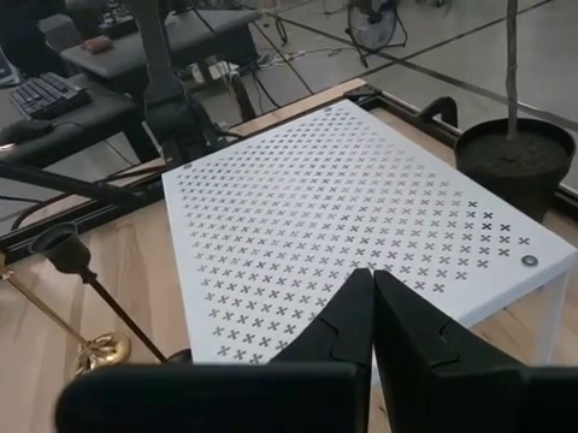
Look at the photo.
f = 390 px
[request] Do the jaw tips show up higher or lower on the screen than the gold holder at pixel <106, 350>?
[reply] Higher.
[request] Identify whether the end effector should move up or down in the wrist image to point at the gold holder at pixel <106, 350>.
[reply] Down.
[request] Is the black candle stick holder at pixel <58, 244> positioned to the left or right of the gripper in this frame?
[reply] Left.
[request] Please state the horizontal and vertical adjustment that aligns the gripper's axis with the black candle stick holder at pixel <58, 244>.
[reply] Left by 20.4 centimetres / down by 5.5 centimetres.
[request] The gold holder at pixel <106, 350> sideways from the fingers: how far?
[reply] Left by 27.3 centimetres.
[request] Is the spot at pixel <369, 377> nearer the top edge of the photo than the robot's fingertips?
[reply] No.
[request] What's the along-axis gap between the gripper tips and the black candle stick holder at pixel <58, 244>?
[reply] 14.9 centimetres.
